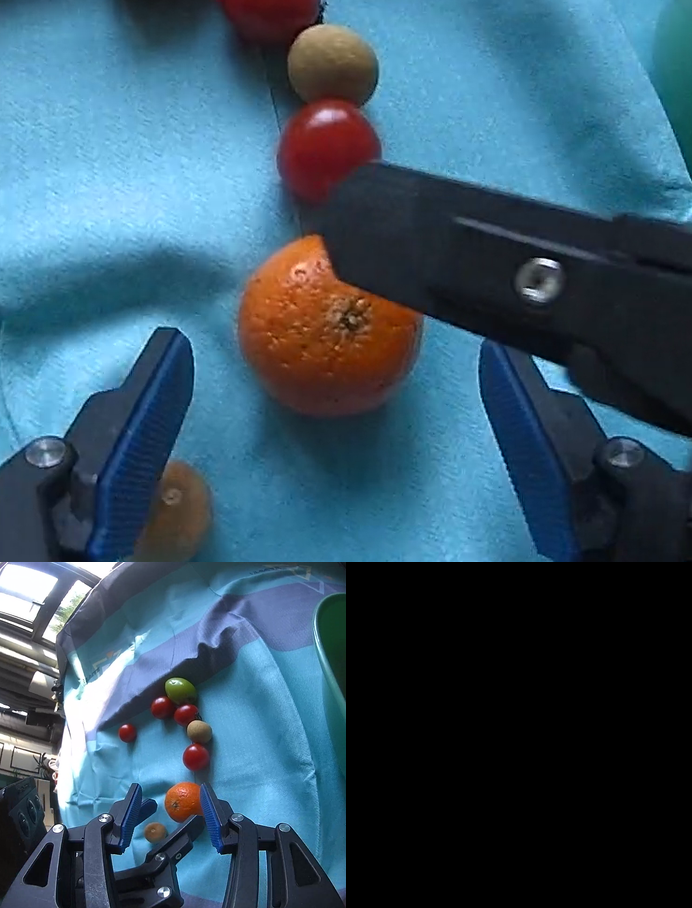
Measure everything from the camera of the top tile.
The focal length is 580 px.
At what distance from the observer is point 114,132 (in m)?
0.15

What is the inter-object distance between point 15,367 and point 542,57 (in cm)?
18.6

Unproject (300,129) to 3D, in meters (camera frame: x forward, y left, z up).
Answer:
(0.145, 0.012, 0.039)

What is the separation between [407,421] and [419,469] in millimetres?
14

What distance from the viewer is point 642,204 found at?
0.16 m

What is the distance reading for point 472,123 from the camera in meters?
0.18

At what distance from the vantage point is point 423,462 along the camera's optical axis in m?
0.15

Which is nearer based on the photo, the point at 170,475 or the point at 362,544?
the point at 170,475

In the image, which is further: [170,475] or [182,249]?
[182,249]

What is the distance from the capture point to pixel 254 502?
0.449ft

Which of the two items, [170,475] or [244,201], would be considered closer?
[170,475]

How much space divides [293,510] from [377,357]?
0.05 metres

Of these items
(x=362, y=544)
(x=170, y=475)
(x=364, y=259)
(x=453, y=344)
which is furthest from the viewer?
(x=453, y=344)

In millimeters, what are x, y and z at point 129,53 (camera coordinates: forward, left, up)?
(155, 66, 67)

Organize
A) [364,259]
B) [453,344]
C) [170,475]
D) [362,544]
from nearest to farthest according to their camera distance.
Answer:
[364,259]
[170,475]
[362,544]
[453,344]

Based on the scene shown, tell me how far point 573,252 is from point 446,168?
4.74 inches

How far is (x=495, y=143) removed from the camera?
180 mm

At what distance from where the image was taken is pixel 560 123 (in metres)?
0.18

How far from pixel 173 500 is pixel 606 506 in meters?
0.09

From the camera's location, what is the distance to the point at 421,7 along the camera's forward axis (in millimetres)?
186

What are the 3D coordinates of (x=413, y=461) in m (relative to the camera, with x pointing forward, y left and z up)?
(0.150, -0.018, -0.049)

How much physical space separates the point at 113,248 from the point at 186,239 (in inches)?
0.77

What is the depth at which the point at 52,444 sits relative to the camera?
0.08 metres
